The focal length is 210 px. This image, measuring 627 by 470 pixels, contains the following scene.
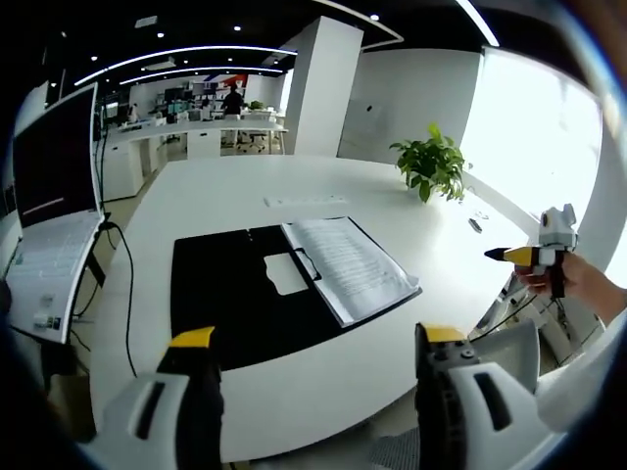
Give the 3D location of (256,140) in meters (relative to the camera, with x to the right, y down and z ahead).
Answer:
(-1.309, -2.064, 4.046)

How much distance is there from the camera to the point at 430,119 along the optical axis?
216.4 centimetres

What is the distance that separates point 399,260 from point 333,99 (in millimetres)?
2939

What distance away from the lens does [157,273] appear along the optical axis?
32.2cm

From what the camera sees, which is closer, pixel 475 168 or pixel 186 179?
pixel 186 179

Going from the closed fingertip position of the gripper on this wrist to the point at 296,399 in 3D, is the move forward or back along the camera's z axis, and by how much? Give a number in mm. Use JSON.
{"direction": "forward", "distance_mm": 93}

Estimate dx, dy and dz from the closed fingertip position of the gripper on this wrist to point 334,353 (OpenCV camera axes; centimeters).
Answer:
(2.4, 12.2, 16.0)

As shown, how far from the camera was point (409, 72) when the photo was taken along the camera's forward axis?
2217 mm

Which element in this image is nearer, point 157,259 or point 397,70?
point 157,259

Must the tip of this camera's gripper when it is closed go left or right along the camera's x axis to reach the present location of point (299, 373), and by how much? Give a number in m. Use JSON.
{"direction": "left", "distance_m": 0.027}

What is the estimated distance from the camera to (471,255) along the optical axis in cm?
58.9

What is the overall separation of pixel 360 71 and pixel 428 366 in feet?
14.650

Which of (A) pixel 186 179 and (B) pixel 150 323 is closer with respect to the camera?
(B) pixel 150 323

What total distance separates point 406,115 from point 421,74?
755mm

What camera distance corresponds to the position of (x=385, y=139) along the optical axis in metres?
2.893

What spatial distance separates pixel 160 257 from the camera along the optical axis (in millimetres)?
359

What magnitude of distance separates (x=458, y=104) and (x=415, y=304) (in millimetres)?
2768

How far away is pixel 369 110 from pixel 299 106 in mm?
1307

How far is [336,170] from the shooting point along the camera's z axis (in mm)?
1033

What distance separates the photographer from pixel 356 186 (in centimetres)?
88.3

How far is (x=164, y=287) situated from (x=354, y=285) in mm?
368

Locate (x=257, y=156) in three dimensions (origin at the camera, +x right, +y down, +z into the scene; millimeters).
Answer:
(-326, -436, 1053)

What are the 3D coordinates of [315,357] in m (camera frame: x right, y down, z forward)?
(0.000, 0.182, 0.267)

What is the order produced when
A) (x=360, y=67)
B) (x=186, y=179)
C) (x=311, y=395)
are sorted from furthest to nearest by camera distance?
(x=360, y=67), (x=186, y=179), (x=311, y=395)

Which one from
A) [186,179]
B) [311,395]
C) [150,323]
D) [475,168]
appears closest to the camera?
[311,395]

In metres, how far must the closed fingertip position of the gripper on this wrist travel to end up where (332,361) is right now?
0.198

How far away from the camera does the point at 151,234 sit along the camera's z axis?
406 millimetres
